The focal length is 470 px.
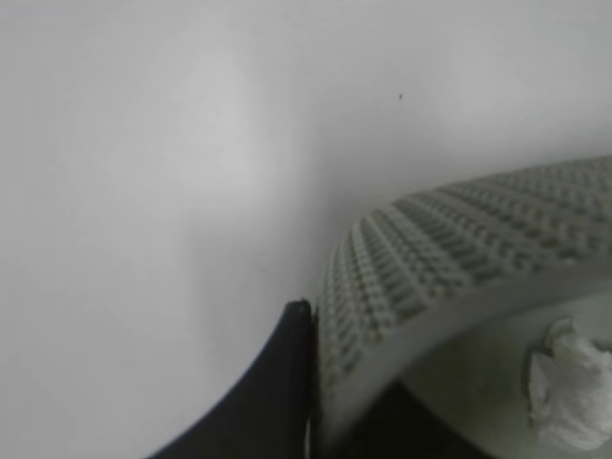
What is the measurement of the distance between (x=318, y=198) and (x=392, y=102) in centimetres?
5.3

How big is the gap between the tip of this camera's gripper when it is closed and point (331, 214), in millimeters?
100

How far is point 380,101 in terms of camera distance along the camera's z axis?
0.675 ft

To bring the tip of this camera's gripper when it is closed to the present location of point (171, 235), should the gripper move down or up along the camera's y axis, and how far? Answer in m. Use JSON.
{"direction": "up", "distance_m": 0.024}

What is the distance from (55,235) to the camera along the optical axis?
0.697 feet

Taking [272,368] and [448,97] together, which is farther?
[448,97]

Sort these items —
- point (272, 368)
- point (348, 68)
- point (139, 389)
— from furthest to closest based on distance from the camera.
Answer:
point (139, 389) → point (348, 68) → point (272, 368)

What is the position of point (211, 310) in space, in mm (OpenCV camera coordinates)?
(-45, 44, 220)

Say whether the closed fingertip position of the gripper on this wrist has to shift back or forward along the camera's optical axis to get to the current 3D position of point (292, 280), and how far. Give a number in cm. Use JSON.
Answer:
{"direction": "forward", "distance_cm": 9.8}

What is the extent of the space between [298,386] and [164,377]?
16.4 centimetres

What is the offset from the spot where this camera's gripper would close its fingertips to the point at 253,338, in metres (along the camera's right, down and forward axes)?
(-0.028, 0.025, 0.103)

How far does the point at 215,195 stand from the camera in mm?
211

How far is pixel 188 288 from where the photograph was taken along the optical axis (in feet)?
0.715

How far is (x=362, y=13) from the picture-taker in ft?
0.656

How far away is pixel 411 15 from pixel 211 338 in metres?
0.170

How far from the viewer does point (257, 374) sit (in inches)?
3.32

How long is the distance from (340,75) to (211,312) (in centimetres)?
12.3

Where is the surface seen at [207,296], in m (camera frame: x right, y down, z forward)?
(-0.047, 0.037, 0.219)

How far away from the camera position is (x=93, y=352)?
222mm

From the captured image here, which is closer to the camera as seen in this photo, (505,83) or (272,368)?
(272,368)

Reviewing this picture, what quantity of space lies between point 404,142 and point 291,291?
0.085 metres

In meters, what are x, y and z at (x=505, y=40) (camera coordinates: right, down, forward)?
(0.084, -0.075, 0.203)

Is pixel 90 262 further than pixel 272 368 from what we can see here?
Yes

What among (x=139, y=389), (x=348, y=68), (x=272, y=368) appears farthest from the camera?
(x=139, y=389)

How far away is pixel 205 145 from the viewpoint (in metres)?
0.207

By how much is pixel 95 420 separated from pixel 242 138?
0.501ft

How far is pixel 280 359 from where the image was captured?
0.293ft
